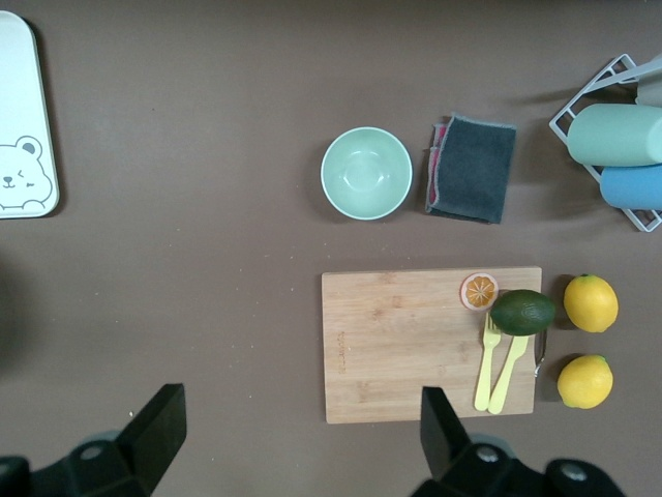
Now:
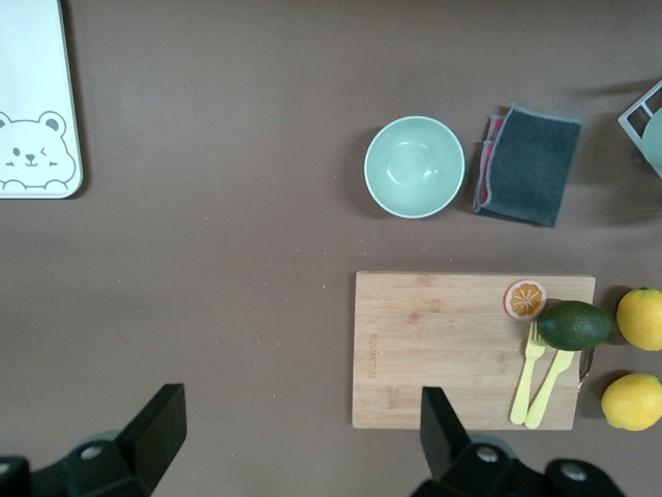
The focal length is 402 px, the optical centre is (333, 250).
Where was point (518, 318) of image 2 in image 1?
[474, 309]
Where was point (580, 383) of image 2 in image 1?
[537, 368]
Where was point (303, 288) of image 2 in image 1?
[273, 291]
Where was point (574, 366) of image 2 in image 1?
[529, 351]
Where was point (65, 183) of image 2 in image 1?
[42, 203]
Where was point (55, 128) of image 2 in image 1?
[31, 152]
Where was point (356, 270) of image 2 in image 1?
[321, 272]
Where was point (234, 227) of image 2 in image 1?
[205, 237]
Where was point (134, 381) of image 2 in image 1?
[114, 390]
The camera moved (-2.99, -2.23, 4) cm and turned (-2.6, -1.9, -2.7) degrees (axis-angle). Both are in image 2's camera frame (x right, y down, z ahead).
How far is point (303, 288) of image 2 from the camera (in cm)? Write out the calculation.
In image 1: (273, 291)
Lens distortion: small
Corrected for the turn = (273, 291) rotated by (2.6, 1.9, 2.7) degrees = (285, 270)
Disparity in x = 285 - 303 = -18 px
Pixels from centre = 285 - 333 = -48 px
Depth = (focal length * move right - pixels from centre * move ahead) / disparity = (402 * (-2.99) - (-48) * 4) / (-18) = (-1201.98 - (-192)) / (-18) = -1009.98 / (-18) = 56.1 cm
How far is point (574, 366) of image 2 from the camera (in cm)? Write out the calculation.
In image 1: (529, 351)
Lens distortion: small
Corrected for the turn = (529, 351) rotated by (2.6, 1.9, 2.7) degrees = (539, 343)
Disparity in x = 539 - 574 = -35 px
Pixels from centre = 539 - 333 = 206 px
Depth = (focal length * move right - pixels from centre * move ahead) / disparity = (402 * (-2.99) - 206 * 4) / (-35) = (-1201.98 - 824) / (-35) = -2025.98 / (-35) = 57.9 cm
